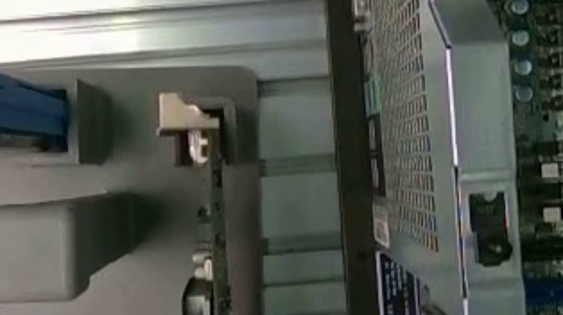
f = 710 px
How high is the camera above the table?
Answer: about 14.0in
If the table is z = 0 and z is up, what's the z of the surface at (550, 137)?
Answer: about 0.8in
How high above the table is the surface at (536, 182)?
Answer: about 0.9in
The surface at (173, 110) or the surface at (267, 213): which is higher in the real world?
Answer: the surface at (173, 110)
